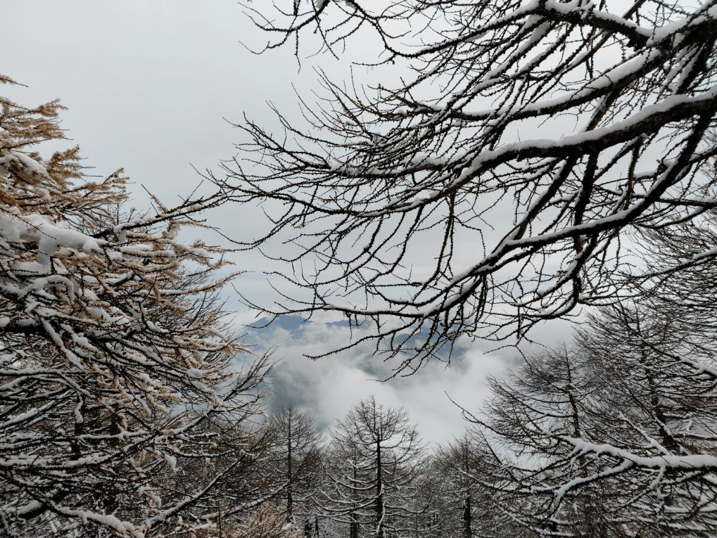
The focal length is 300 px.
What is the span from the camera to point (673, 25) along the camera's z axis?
1.64 metres

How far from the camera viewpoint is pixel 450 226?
2053mm

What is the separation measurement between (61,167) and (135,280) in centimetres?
152

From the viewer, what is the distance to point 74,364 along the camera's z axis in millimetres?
2521

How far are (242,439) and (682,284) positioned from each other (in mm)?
8093

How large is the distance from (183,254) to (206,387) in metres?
1.49

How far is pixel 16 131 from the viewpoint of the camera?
2.82m

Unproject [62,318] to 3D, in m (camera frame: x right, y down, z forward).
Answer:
(-2.40, 0.41, 2.44)

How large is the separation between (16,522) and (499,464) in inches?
227

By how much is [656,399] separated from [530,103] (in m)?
8.09

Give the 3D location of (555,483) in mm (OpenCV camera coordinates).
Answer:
(3847, 4190, 5852)

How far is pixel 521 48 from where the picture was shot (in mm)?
1834

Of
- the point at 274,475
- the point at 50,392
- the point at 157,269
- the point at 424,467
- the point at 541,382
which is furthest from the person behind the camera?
the point at 424,467

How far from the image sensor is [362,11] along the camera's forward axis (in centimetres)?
165

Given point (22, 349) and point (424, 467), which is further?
point (424, 467)

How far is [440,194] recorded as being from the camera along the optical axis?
1.84 metres

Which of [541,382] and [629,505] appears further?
[541,382]

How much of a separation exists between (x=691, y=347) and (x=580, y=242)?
5257 millimetres

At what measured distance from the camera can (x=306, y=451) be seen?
17188mm

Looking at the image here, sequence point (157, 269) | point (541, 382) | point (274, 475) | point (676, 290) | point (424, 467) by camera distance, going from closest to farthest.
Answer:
point (157, 269), point (676, 290), point (274, 475), point (541, 382), point (424, 467)

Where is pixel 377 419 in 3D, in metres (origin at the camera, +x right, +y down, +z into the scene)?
(0.85, 6.71, 13.36)

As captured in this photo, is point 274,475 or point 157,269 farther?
point 274,475

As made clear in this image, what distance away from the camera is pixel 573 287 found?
2.42 m
